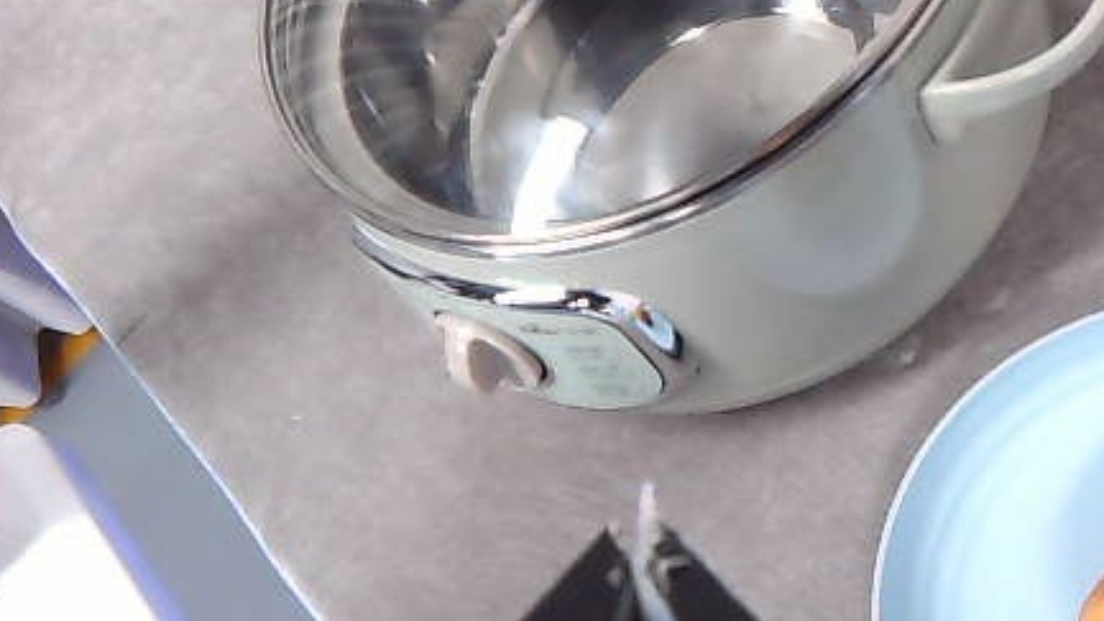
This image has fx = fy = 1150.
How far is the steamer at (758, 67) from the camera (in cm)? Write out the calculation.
Physical span ≈ 24.9 cm
Edges: (261, 67), (1079, 67)
Span in the image = 1079 - 261 = 818 px
Depth = focal length × physical span / span in the image = 1150 × 24.9 / 818 = 35.0 cm
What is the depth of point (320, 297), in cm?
52.0
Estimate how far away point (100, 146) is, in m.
0.630
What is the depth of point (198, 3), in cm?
65.5
